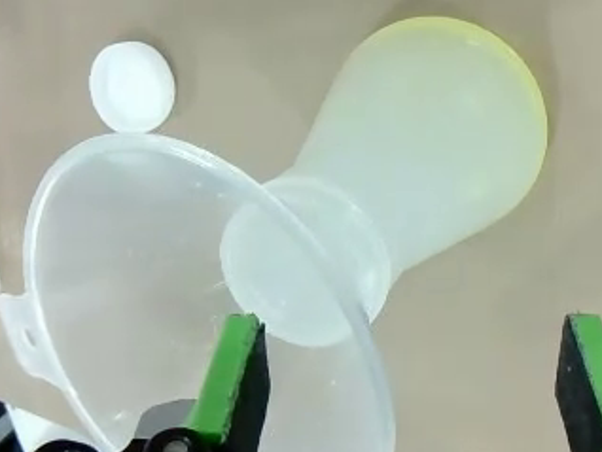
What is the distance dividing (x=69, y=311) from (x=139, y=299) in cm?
1.9

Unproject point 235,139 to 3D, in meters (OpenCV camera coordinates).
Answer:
(-0.036, -0.047, 0.375)

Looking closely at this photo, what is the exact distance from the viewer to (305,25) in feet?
1.089

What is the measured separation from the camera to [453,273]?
1.154 feet

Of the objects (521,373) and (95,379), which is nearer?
(95,379)

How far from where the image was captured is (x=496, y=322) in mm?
352

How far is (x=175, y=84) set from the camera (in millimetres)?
378

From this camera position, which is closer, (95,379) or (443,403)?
(95,379)

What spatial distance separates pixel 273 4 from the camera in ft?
1.097

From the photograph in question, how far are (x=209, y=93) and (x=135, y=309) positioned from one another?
0.703 feet

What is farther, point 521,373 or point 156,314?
point 521,373

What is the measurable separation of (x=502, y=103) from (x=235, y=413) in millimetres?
203

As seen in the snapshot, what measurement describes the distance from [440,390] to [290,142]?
0.165 metres

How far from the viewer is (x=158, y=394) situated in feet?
0.591

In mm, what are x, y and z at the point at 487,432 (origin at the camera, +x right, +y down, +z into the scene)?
(106, 124, 384)

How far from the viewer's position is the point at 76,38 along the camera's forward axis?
0.397 metres

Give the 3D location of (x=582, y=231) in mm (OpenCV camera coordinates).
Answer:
(135, 5, 314)

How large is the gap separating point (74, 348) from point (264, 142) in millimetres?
212

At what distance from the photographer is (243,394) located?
122 mm

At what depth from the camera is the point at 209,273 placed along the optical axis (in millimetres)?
182

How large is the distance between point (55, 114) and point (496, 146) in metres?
0.292
